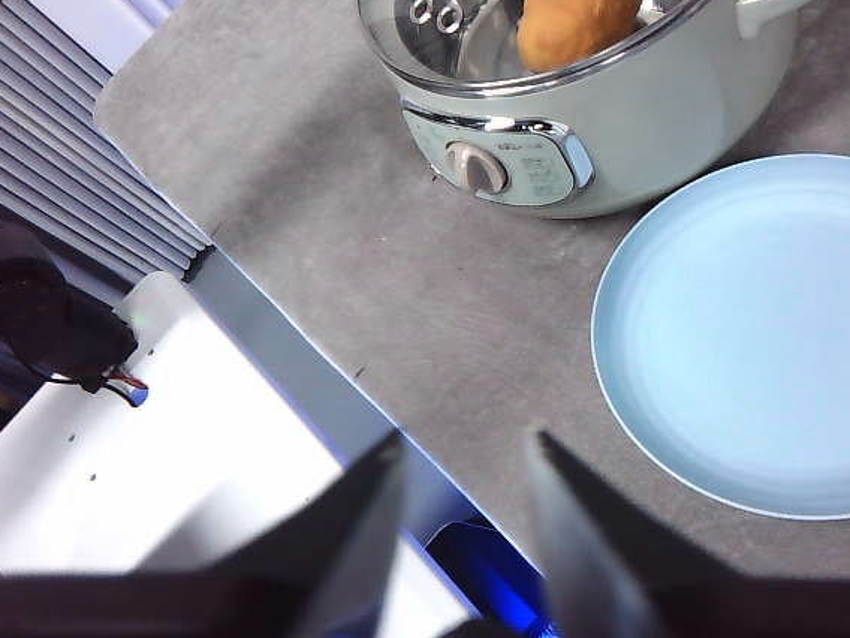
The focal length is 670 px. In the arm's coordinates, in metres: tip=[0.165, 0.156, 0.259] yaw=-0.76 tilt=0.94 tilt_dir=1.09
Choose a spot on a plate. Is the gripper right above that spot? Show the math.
Plate: at (763, 309)
Going straight down, the gripper lands at: (634, 602)
Gap right in the picture ≈ 0.088 m
Gap up in the picture ≈ 0.144 m
Picture right, in the arm's axes = (cos(yaw), sin(yaw)) = (cos(-0.76), sin(-0.76)) = (0.725, -0.689)
Picture up, in the arm's axes = (-sin(yaw), cos(yaw)) = (0.689, 0.725)
Move = gap right × picture right + gap up × picture up = 0.088 × (0.725, -0.689) + 0.144 × (0.689, 0.725) = (0.163, 0.044) m
Goal = tip + move = (0.165, 0.156) + (0.163, 0.044) = (0.328, 0.200) m
Distance to move = √(0.163² + 0.044²) = 0.169 m
Lined up (within 0.02 m)? 0.169 ≥ 0.02, so no
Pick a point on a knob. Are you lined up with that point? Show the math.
Knob: at (478, 169)
Going straight down, the gripper lands at: (634, 602)
Gap right in the picture ≈ -0.051 m
Gap up in the picture ≈ 0.218 m
Picture right, in the arm's axes = (cos(yaw), sin(yaw)) = (cos(-0.76), sin(-0.76)) = (0.725, -0.689)
Picture up, in the arm's axes = (-sin(yaw), cos(yaw)) = (0.689, 0.725)
Move = gap right × picture right + gap up × picture up = -0.051 × (0.725, -0.689) + 0.218 × (0.689, 0.725) = (0.113, 0.193) m
Goal = tip + move = (0.165, 0.156) + (0.113, 0.193) = (0.278, 0.349) m
Distance to move = √(0.113² + 0.193²) = 0.224 m
Lined up (within 0.02 m)? 0.224 ≥ 0.02, so no
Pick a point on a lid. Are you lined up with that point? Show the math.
Lid: at (437, 15)
Going straight down, the gripper lands at: (634, 602)
Gap right in the picture ≈ -0.078 m
Gap up in the picture ≈ 0.356 m
Picture right, in the arm's axes = (cos(yaw), sin(yaw)) = (cos(-0.76), sin(-0.76)) = (0.725, -0.689)
Picture up, in the arm's axes = (-sin(yaw), cos(yaw)) = (0.689, 0.725)
Move = gap right × picture right + gap up × picture up = -0.078 × (0.725, -0.689) + 0.356 × (0.689, 0.725) = (0.189, 0.312) m
Goal = tip + move = (0.165, 0.156) + (0.189, 0.312) = (0.354, 0.468) m
Distance to move = √(0.189² + 0.312²) = 0.365 m
Lined up (within 0.02 m)? 0.365 ≥ 0.02, so no
